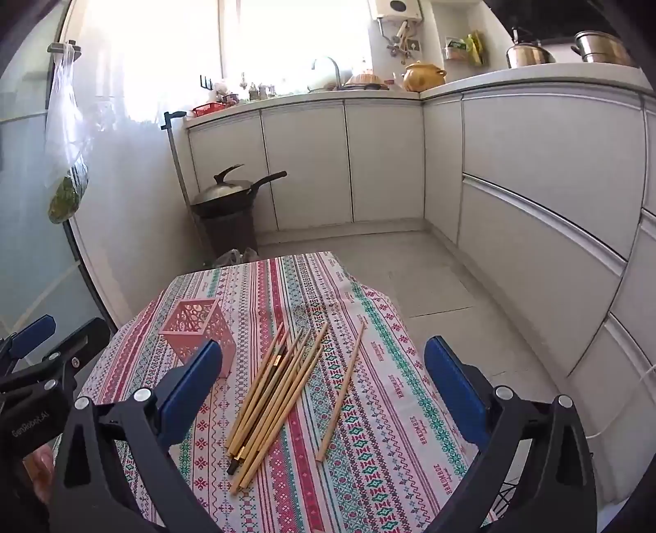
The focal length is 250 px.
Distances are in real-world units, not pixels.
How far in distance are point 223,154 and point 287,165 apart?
33.5cm

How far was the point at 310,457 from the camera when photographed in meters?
0.22

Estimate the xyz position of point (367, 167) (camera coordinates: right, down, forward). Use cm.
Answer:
(21.9, -51.2, 116.9)

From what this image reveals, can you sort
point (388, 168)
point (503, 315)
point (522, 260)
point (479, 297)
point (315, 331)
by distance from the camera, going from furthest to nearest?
point (388, 168) → point (479, 297) → point (503, 315) → point (522, 260) → point (315, 331)

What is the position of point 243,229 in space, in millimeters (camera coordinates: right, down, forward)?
(-350, -181, 1060)

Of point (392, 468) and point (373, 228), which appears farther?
point (373, 228)

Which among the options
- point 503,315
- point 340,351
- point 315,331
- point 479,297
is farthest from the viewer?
point 479,297

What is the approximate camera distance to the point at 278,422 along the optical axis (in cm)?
25.9

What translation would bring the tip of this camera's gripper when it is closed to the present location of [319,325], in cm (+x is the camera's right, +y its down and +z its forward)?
(-0.9, 5.2, 27.8)

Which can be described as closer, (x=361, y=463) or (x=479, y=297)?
(x=361, y=463)

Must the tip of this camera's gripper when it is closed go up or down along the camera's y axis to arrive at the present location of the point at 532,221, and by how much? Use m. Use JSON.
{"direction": "up", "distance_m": 0.172}

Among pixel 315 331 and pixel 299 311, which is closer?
pixel 315 331

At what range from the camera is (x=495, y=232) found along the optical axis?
2.326ft

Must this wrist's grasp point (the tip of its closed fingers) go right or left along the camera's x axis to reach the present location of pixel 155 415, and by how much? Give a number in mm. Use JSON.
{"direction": "left", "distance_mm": 55}

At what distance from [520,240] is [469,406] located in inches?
29.63

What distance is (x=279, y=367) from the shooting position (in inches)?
13.32

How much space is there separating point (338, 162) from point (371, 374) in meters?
1.07

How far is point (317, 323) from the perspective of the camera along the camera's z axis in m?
0.41

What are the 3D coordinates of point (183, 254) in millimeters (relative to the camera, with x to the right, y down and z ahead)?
(-619, -74, 994)

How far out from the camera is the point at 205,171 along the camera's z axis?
114.3 cm

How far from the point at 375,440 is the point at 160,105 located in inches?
51.79

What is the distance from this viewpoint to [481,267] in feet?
2.75

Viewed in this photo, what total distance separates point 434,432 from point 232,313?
392 mm

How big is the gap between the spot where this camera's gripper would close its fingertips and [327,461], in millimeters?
186

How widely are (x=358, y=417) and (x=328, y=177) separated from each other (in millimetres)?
1131

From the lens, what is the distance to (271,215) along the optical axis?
1290 mm

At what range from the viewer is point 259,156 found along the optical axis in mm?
1123
